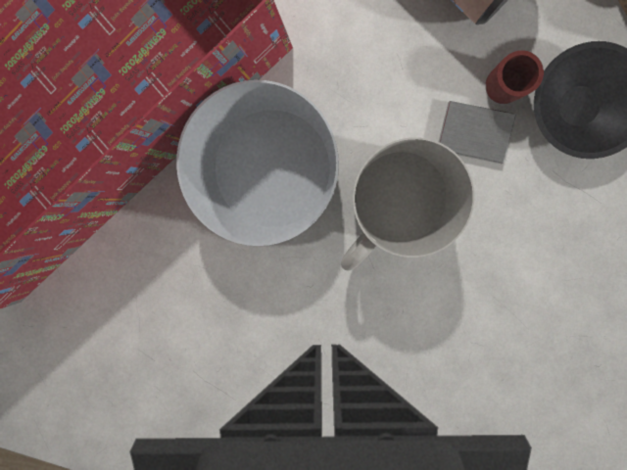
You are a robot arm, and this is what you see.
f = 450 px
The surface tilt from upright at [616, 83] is 49°.
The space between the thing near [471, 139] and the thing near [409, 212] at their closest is 1.1 cm.
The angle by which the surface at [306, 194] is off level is 0°.
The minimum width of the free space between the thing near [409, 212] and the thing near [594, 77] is 7.6 cm.
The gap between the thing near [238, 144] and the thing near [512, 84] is 12.9 cm.
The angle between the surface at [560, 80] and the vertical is 49°.
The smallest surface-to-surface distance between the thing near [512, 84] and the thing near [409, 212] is 6.8 cm.
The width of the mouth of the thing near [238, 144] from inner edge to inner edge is 11.5 cm.
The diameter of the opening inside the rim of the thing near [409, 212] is 7.7 cm.
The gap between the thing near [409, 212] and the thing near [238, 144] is 1.3 cm.
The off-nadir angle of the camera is 7°.
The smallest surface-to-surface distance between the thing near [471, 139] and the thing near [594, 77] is 1.7 cm.
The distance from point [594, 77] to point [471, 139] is 10.3 cm.
